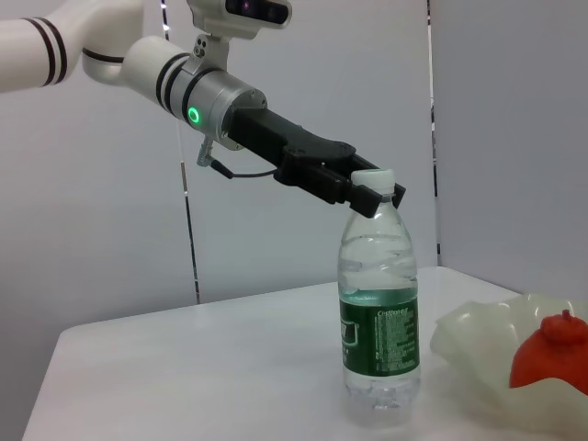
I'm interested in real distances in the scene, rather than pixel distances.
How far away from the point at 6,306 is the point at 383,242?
607 millimetres

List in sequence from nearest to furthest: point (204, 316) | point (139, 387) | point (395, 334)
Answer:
1. point (395, 334)
2. point (139, 387)
3. point (204, 316)

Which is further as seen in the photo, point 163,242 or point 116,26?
point 163,242

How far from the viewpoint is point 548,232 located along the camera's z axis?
691mm

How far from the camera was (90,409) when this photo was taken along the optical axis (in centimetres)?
51.8

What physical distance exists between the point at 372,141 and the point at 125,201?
0.389 metres

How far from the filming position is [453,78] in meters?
0.835

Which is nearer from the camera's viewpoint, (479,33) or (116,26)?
(116,26)

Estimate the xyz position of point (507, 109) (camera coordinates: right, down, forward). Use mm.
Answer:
(270, -146, 729)

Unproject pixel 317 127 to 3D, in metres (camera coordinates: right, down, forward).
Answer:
(0.027, -0.147, 0.862)

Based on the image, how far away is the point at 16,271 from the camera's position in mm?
786

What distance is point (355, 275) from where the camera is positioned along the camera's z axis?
0.430 metres

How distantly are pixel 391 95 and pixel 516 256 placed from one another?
12.36 inches

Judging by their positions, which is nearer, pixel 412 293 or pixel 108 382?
pixel 412 293

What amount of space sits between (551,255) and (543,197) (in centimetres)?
7.2

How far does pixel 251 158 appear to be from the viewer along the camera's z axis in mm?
848

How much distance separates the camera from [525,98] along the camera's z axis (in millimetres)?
695

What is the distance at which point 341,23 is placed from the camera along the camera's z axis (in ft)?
2.769

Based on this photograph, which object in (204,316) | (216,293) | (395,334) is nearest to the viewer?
(395,334)

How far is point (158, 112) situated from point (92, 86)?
93 mm

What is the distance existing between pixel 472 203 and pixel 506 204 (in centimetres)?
7.6

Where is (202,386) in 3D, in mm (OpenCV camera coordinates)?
(-95, 161, 546)

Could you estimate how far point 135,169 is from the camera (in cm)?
81.0
